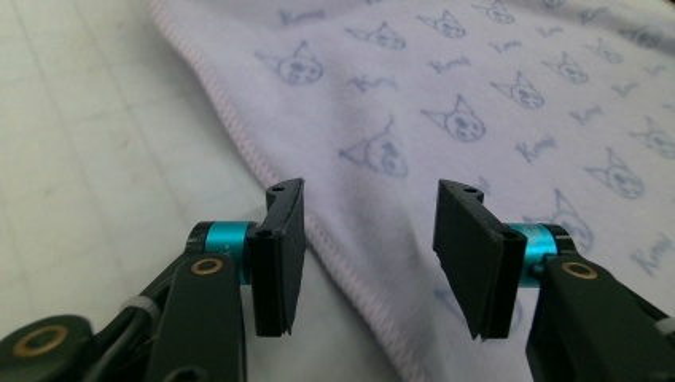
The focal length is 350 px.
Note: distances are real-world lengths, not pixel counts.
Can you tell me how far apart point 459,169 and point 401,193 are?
0.129ft

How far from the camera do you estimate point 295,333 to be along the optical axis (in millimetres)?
95

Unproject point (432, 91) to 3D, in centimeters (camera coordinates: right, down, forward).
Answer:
(4.6, -4.9, 16.8)

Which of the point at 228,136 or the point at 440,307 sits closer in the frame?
the point at 440,307

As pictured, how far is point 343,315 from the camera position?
9.7 cm

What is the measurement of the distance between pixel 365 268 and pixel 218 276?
0.042 meters

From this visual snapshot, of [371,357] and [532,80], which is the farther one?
[532,80]

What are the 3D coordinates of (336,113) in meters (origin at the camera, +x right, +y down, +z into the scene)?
(0.000, -0.030, 0.132)

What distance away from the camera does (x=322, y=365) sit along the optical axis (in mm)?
92

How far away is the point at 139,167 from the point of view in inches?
4.36

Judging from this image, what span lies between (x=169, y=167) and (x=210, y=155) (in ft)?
0.046

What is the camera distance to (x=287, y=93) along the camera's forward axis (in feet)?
0.437

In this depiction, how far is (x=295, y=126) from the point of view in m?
0.122

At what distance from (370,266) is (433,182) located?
0.048 m

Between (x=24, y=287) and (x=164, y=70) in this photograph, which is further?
(x=164, y=70)

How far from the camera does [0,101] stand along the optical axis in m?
0.112

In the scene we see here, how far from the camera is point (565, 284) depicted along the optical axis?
63 mm

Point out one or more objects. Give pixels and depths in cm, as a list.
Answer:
- cloth (478,96): 17.6 cm
